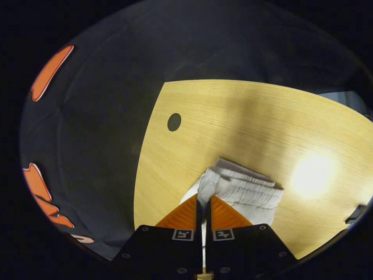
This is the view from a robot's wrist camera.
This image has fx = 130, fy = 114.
How far apart, point to point, are the gathered elastic waist at <241, 186> and the point at <165, 232> (centimetres)? Answer in a sentence.
Answer: My estimate is 13.4 cm.
How far apart, point to point, are the point at <286, 196> and the table at <262, 116> (centimetres)? Answer in a sentence.
Answer: My estimate is 15.6 cm.
How far apart, point to point, are the point at <159, 175> and the point at <250, 133> (centimetres)? Answer in a sentence.
Answer: My estimate is 26.0 cm.
How far apart, point to point, are the point at <139, 83> and the point at <139, 60> (centimetres)? Answer in a sentence.
Answer: My estimate is 8.5 cm.
Estimate the depth separation of the point at <139, 83> relative to the gathered elastic waist at <241, 186>. Give it in centimetres. Tell me briefly.
Answer: by 15.8 cm
Depth to the point at <131, 177>, please. Give it in centimetres. Tell me briefly.
Answer: About 40.0 cm from the camera.
How far away from the viewer does the point at <250, 133> sit (centimetres)? Answer in a sentence.
Answer: Its depth is about 18.7 cm.
Tell me which of the table at <262, 116> and the point at <165, 232> is more distant from the lens. Answer in a sentence.
Answer: It's the table at <262, 116>.
